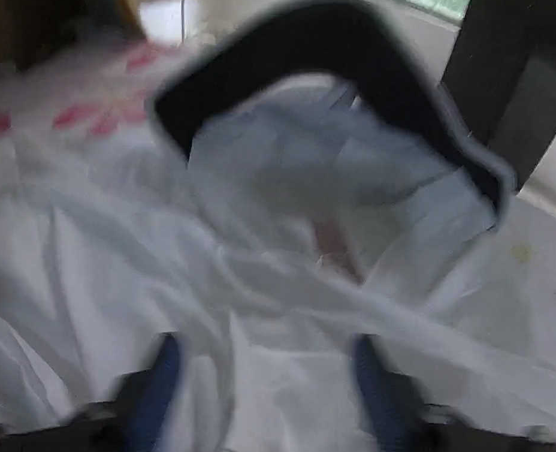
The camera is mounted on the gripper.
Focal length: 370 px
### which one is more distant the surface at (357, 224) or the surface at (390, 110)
The surface at (390, 110).

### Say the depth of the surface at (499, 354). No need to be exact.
0.16 m.

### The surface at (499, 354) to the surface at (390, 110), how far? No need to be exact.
0.17 m.

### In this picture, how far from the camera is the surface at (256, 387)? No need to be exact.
0.15 m.

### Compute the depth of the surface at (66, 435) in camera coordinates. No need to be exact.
0.06 m.

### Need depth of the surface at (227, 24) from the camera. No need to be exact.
1.79 m.

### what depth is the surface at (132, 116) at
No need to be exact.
0.28 m.

